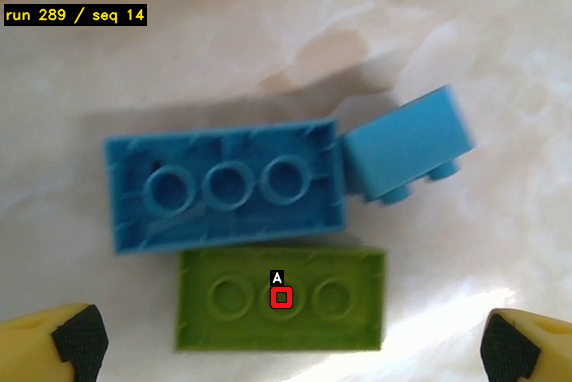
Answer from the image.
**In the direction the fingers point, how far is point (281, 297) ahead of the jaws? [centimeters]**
2.5 cm in the pointing direction.

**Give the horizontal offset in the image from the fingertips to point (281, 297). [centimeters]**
From here, 0.3 cm to the left.

